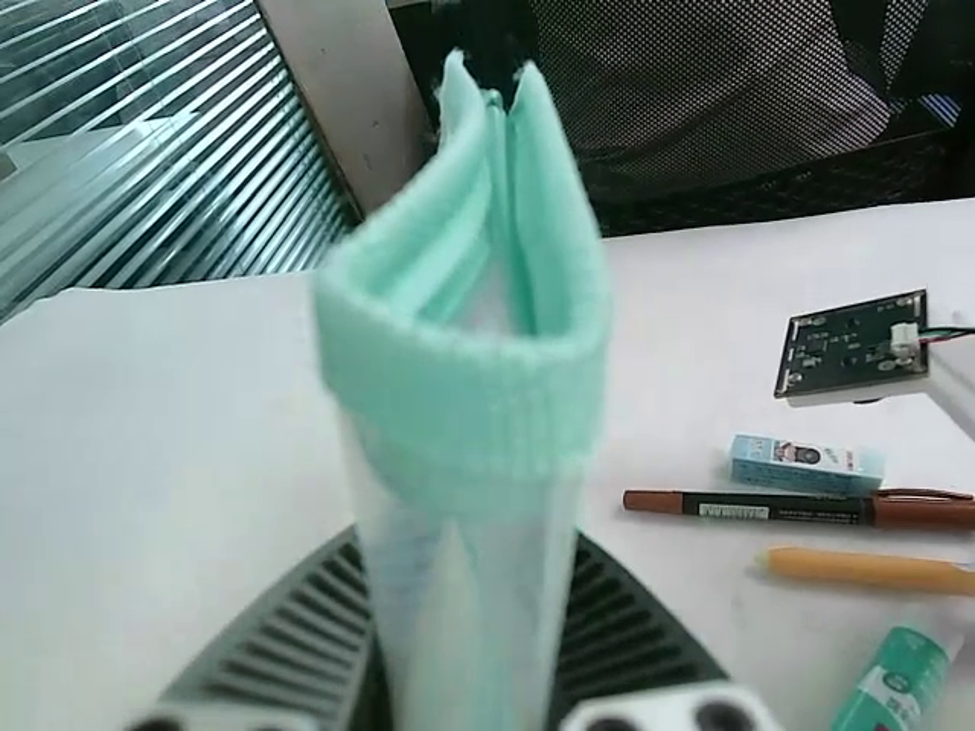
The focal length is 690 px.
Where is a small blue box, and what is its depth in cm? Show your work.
Location: (764, 460)
Opposite edges: (803, 491), (809, 444)
Span in pixels = sqrt((809 - 803)**2 + (491 - 444)**2) = 47 px
Real span ~ 2.1 cm
Depth = focal length * real span / span in pixels = 690 * 2.1 / 47 = 30.8 cm
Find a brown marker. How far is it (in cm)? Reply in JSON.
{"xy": [891, 509], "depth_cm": 28.1}
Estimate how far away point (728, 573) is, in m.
0.280
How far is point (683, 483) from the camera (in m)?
0.319
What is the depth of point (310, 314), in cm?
49.5
